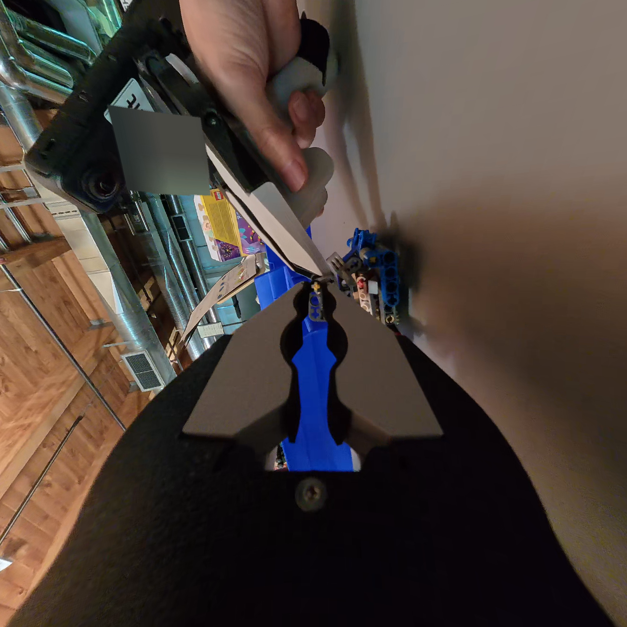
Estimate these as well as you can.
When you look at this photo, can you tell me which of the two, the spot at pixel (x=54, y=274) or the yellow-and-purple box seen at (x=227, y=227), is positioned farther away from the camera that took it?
The spot at pixel (x=54, y=274)

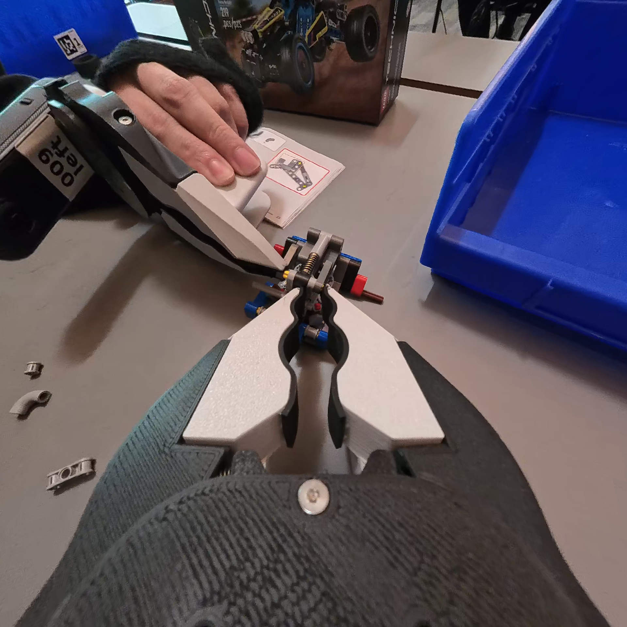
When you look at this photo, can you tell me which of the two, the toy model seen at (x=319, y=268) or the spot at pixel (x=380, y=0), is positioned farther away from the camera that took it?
The spot at pixel (x=380, y=0)

